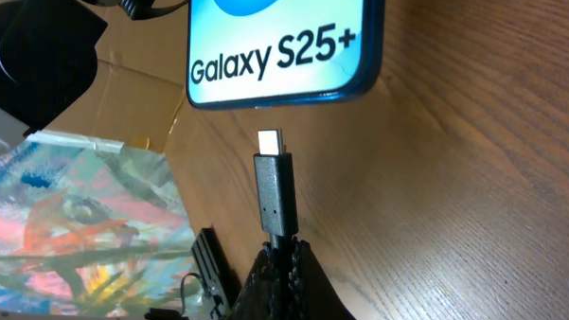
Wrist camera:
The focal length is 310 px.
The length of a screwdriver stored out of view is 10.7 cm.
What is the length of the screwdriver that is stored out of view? The screwdriver stored out of view is 10.7 cm long.
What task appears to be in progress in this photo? A black cable connector with a metal tip appears to be being brought towards the object labelled Galaxy S25+, possibly to plug it in.
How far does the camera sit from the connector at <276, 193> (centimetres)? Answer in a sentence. The photo places the connector at <276, 193> at a depth of 8.7 centimeters.
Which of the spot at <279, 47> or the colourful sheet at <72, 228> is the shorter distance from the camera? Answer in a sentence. From the camera's viewpoint, the closer of the spot at <279, 47> and the colourful sheet at <72, 228> is the spot at <279, 47>.
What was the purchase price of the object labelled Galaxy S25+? The purchase price cannot be determined from this photo.
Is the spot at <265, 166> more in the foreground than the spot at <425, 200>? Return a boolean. true
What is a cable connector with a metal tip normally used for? It is normally used to plug a cable into a device in order to carry power or data.
